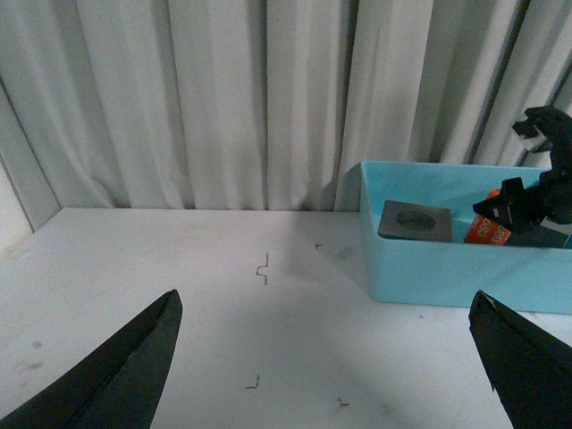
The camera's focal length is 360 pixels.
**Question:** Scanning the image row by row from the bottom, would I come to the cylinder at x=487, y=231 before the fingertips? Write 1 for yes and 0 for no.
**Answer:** 0.

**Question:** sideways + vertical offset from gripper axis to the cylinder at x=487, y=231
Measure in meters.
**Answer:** The sideways and vertical offset from the gripper's axis to the cylinder at x=487, y=231 is 0.245 m to the right and 0.166 m down.

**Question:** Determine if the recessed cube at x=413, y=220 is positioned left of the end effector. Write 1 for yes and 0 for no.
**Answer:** 0

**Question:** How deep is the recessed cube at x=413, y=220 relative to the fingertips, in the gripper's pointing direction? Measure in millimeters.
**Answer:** Ignoring sideways offset, the recessed cube at x=413, y=220 is ahead of the fingertips along the tool axis by 340 mm.

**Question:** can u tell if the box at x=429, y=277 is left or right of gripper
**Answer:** The side of the gripper that the box at x=429, y=277 is on is the right.

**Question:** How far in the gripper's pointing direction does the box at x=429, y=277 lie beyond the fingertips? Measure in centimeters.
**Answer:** In the gripper's forward direction, the gap from the tips to the box at x=429, y=277 measures 25.7 cm.

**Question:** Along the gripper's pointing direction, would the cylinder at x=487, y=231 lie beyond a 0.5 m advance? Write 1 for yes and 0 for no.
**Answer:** 0

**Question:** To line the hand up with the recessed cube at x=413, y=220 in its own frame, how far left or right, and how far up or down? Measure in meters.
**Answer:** To line the gripper up with the recessed cube at x=413, y=220 in its own frame, it should move 0.164 m to the right and 0.172 m down.

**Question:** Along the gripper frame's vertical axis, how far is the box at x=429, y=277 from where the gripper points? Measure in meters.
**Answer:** The up/down offset of the box at x=429, y=277 from the tool axis, in the tool frame, is 0.204 m down.

